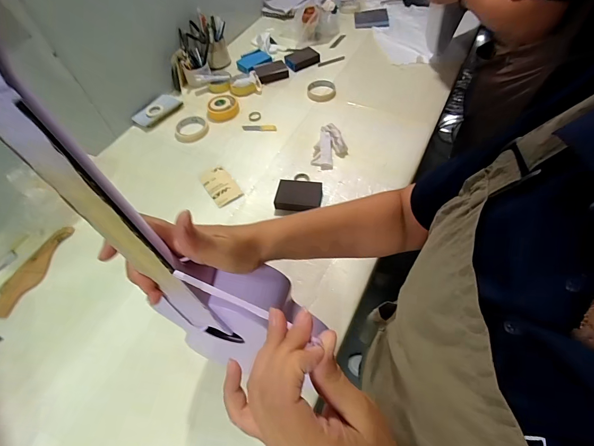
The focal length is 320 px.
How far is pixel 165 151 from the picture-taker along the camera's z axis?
0.851m

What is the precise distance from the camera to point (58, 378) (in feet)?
1.758

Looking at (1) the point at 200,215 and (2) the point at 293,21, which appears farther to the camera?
(2) the point at 293,21

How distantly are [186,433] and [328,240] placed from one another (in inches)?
15.36

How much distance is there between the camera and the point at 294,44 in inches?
43.06

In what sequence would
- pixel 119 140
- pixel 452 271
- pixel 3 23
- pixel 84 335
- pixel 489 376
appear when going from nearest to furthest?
pixel 489 376 < pixel 452 271 < pixel 84 335 < pixel 3 23 < pixel 119 140

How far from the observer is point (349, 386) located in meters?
0.187

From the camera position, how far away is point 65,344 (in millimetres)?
569

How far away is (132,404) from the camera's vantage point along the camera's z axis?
0.500 m

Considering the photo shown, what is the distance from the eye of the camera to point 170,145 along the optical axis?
86.5 centimetres

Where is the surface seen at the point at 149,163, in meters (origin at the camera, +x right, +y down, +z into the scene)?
(-0.373, -0.147, 0.822)

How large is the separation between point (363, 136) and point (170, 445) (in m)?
0.746

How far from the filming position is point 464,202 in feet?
0.839

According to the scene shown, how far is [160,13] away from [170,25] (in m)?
0.048

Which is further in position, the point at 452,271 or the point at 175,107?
the point at 175,107

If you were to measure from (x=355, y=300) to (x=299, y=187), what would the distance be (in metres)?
0.277

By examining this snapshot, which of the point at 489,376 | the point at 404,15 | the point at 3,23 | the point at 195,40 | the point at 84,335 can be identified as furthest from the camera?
the point at 404,15

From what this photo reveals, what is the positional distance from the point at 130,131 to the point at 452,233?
92.7cm

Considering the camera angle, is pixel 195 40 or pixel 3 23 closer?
pixel 3 23

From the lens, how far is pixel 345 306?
58.5cm

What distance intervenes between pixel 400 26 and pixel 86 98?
3.162 ft

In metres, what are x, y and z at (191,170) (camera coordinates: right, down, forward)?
(-0.263, -0.127, 0.804)

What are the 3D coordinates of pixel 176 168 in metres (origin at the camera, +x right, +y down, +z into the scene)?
(-0.304, -0.136, 0.816)
